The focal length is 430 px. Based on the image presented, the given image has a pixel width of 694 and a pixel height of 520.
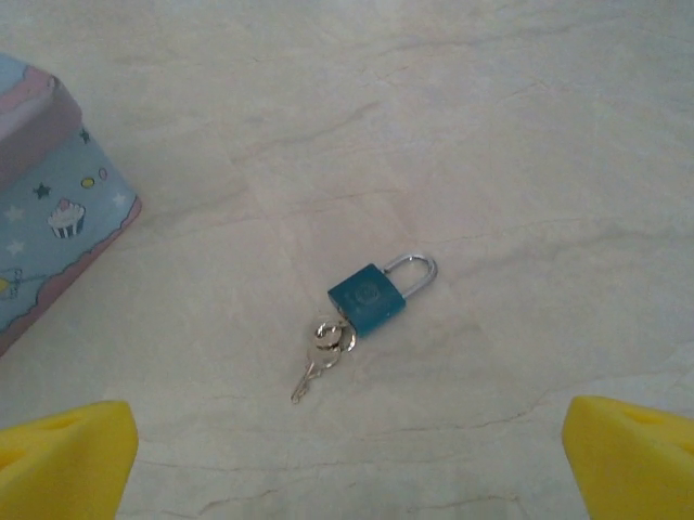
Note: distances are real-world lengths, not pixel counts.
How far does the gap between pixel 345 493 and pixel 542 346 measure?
0.098 meters

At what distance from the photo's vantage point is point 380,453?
6.28 inches

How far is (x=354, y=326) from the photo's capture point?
0.590ft

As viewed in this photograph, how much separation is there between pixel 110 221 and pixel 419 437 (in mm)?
175

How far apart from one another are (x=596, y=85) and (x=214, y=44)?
0.837 ft

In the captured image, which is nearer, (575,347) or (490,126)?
(575,347)

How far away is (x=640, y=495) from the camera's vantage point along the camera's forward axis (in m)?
0.073

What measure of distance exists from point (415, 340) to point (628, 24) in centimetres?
27.1

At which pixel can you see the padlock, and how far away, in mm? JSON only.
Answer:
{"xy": [368, 300], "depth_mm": 182}

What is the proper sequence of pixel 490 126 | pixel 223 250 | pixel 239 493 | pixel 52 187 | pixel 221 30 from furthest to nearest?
1. pixel 221 30
2. pixel 490 126
3. pixel 223 250
4. pixel 52 187
5. pixel 239 493

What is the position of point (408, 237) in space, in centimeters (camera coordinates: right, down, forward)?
(3.2, -1.2, 20.8)

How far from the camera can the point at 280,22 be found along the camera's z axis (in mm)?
312

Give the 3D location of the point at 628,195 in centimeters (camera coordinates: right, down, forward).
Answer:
(14.4, -3.3, 21.2)

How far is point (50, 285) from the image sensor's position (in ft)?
0.642

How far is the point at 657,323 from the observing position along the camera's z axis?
17.8cm

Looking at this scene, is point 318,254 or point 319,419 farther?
point 318,254

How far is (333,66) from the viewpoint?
0.281 meters

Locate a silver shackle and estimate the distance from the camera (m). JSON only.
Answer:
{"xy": [420, 268], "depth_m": 0.199}

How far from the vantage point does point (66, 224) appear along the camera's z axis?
190 mm
